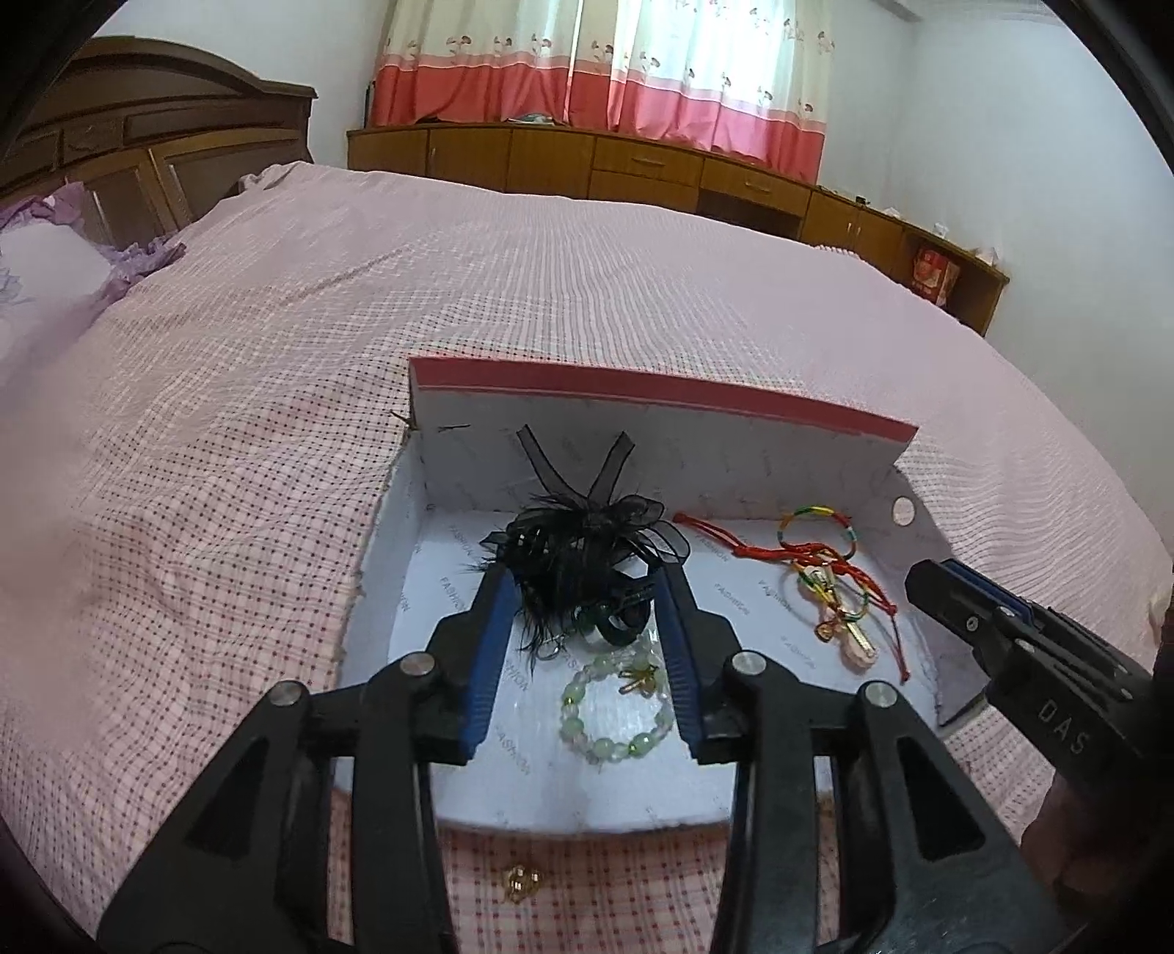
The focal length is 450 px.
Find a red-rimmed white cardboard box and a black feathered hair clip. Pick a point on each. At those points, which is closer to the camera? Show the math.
Red-rimmed white cardboard box: at (731, 455), depth: about 21.9 cm
Black feathered hair clip: at (564, 548), depth: about 17.7 cm
Depths: 17.7 < 21.9
Closer: black feathered hair clip
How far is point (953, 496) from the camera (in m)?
0.278
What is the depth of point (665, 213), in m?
0.939
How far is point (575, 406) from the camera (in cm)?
19.8
